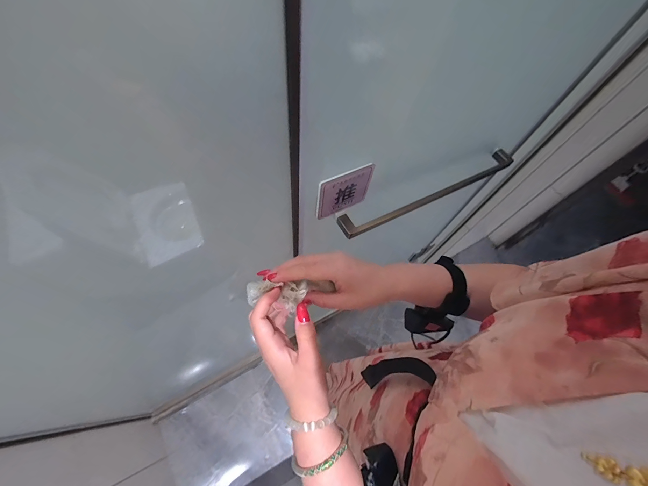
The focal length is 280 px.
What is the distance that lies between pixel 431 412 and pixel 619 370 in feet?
0.445

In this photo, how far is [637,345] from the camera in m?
0.172

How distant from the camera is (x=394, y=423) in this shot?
35.5 cm

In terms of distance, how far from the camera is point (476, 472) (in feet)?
0.618

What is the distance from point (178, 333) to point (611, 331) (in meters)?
1.383

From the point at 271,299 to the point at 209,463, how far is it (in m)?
1.206

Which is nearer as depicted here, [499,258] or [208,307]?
[208,307]

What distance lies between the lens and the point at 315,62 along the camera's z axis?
2.076ft

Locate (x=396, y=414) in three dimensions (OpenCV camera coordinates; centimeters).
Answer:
(9.4, 22.3, 36.1)

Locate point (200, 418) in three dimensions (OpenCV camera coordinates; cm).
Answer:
(-52.2, 74.0, 116.9)

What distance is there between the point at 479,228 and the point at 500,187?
0.676 m

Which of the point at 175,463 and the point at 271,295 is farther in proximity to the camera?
the point at 175,463

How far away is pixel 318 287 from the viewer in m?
0.339

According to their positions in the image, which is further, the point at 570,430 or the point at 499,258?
the point at 499,258

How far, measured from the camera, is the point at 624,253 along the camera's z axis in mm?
217

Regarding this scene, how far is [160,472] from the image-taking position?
1027 millimetres

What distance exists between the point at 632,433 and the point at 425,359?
27.8 cm

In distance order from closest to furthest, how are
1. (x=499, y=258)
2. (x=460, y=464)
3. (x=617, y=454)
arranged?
(x=617, y=454) < (x=460, y=464) < (x=499, y=258)

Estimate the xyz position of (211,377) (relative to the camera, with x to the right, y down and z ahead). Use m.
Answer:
(-0.509, 0.605, 1.249)

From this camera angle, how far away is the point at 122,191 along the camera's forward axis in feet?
3.390

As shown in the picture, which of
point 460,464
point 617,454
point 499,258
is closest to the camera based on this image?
point 617,454

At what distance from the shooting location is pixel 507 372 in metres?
0.213

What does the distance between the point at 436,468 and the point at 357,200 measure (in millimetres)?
388
